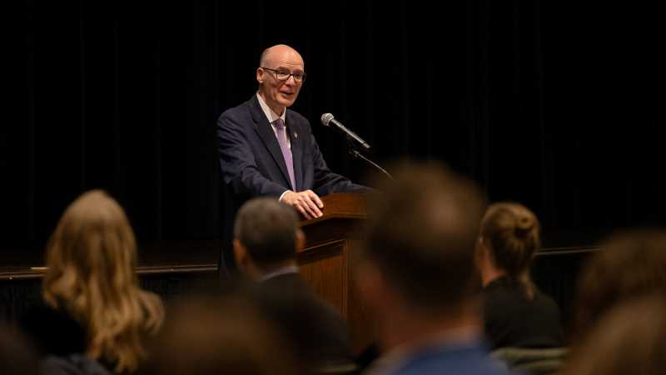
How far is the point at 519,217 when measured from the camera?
5617 mm

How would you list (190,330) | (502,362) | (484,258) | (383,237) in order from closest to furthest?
(190,330) → (383,237) → (502,362) → (484,258)

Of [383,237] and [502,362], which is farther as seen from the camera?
[502,362]

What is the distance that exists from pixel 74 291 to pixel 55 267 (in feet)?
0.47

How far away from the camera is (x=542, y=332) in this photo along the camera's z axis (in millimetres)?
5016

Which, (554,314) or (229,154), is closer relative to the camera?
(554,314)

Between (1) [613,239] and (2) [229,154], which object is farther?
(2) [229,154]

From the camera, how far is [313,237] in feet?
23.3

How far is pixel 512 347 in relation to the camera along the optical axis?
16.1 feet

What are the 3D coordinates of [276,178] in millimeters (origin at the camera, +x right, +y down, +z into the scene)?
(-253, -39, 8445)

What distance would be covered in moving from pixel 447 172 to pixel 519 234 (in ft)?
9.47

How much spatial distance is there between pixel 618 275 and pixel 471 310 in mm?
1172

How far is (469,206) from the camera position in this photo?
249 cm

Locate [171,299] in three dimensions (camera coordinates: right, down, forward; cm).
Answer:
(-87, 61, 1017)

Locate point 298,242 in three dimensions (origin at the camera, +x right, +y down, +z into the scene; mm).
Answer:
(-95, 150, 5168)

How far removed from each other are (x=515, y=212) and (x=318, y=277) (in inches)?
61.7

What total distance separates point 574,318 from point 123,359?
1.19 metres

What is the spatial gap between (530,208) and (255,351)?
14.3 m

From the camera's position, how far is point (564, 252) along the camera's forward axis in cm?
1164

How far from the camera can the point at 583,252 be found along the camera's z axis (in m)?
11.7

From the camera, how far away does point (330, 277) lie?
22.8ft

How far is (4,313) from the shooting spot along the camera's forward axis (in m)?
9.23

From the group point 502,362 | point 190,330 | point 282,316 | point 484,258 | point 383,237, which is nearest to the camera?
point 190,330
